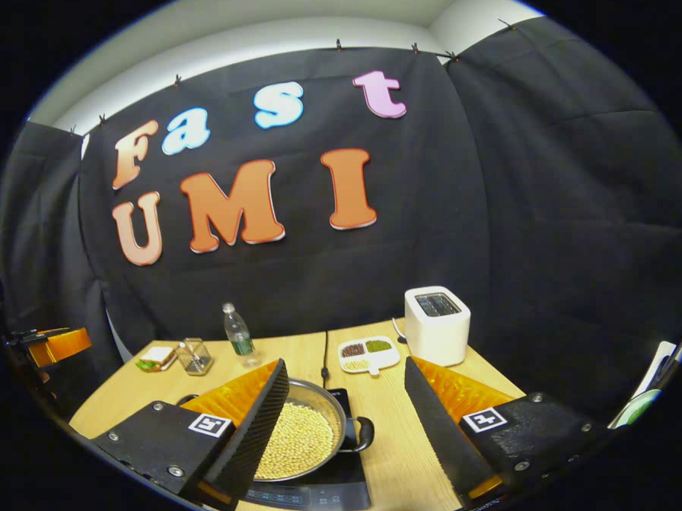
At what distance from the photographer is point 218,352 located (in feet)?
2.306

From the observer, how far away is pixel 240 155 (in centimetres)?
75.4

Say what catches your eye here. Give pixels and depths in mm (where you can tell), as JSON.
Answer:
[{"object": "black cord", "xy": [325, 353]}, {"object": "cooktop", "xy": [319, 496]}, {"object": "pot", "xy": [304, 437], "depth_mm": 282}, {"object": "black handle", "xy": [364, 433]}]

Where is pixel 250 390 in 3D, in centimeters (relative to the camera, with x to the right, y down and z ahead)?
(-4.5, 7.7, 9.8)

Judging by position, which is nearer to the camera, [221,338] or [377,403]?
[377,403]

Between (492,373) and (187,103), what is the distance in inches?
57.90

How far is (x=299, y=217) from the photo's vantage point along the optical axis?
79.7cm

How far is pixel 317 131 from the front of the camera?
76.7 centimetres

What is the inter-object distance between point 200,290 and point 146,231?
0.364 m

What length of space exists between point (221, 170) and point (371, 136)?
0.556 m

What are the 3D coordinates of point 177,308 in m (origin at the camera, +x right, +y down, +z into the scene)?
(-0.662, 0.242, 0.806)

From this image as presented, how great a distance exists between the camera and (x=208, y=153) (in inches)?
29.15

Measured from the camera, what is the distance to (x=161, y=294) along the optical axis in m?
0.790

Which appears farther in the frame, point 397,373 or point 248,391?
point 397,373

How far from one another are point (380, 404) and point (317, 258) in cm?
55.6

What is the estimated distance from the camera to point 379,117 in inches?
30.49

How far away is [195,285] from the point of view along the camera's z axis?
31.43 inches

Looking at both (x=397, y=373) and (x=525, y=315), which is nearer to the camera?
(x=397, y=373)
